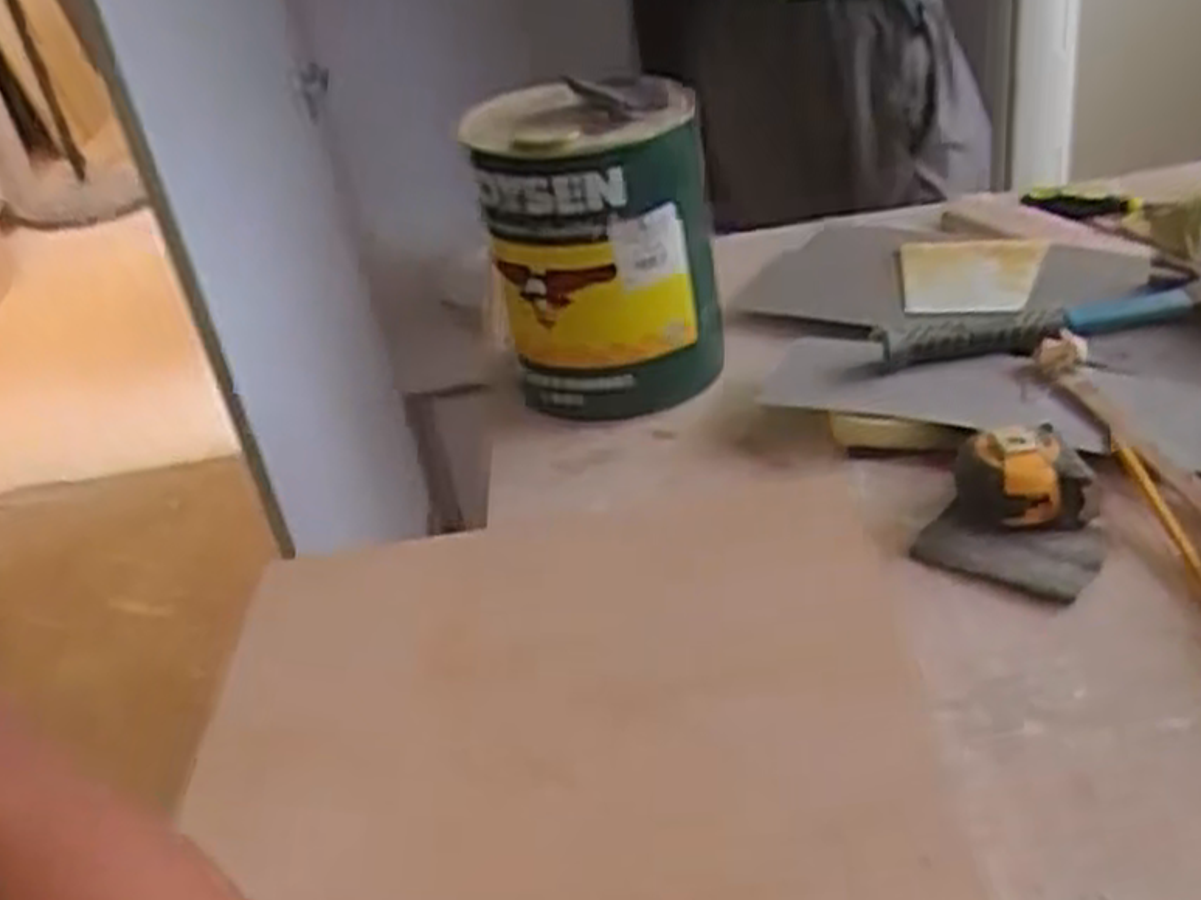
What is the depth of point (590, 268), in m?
0.825
